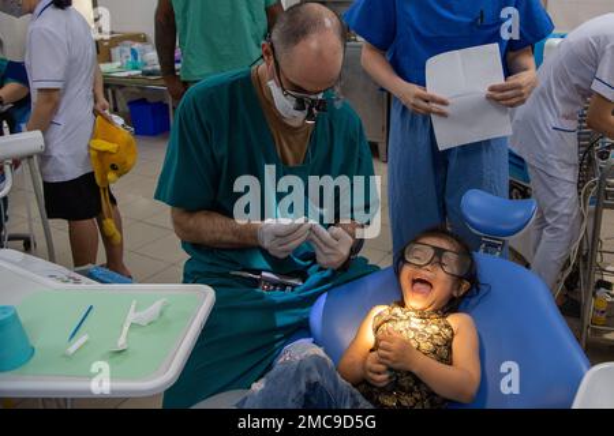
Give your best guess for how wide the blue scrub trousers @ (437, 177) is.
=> 1.3 ft
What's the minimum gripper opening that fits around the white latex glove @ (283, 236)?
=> 0.3 ft
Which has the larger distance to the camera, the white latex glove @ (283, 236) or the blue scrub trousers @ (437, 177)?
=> the blue scrub trousers
